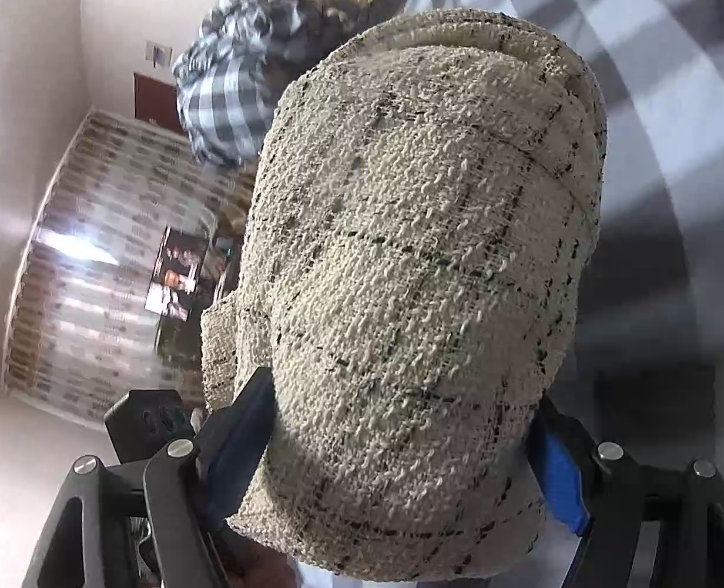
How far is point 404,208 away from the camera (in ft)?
0.269

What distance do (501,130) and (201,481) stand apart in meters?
0.108

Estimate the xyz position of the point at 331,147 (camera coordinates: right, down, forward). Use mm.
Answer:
(-9, -40, 93)

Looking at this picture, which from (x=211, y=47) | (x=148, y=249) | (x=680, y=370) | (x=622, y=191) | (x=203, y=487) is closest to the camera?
(x=203, y=487)

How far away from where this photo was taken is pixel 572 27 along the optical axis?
0.614 ft

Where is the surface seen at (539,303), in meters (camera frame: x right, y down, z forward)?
(0.044, 0.003, 0.081)

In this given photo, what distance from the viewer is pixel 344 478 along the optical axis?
0.267ft

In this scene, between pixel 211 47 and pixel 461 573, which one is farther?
pixel 211 47

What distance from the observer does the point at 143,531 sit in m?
0.127

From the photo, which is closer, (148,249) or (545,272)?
(545,272)

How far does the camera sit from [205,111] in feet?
3.976

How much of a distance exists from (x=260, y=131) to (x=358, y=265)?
140.9cm

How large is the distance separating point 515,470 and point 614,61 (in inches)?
9.53

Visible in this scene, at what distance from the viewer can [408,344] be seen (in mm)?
79

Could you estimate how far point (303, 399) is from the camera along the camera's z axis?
0.289ft

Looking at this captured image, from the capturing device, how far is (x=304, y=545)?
0.279ft

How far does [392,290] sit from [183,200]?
12.042 feet

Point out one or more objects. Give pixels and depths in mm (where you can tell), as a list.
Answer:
- checked sheet [718, 117]
- garment [412, 294]: 80 mm
- patterned wall [101, 265]
